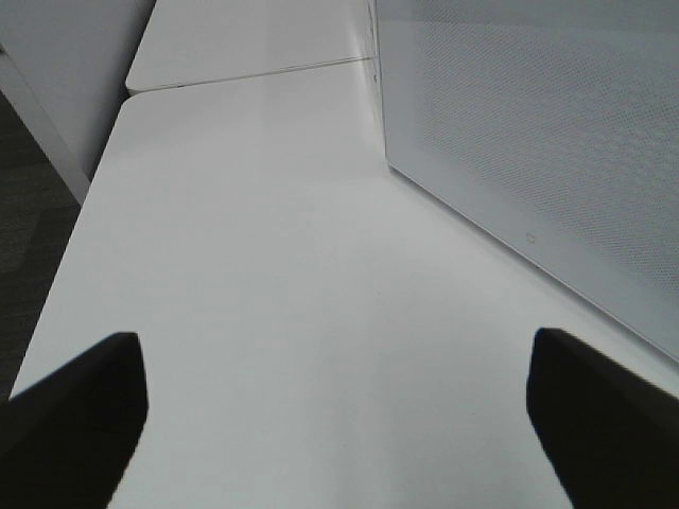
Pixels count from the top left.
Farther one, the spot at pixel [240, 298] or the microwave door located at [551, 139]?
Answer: the spot at pixel [240, 298]
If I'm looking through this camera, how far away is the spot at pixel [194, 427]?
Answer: It's 0.383 metres away.
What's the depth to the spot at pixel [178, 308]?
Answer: The spot at pixel [178, 308] sits about 0.458 metres away.
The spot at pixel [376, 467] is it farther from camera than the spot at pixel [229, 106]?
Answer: No
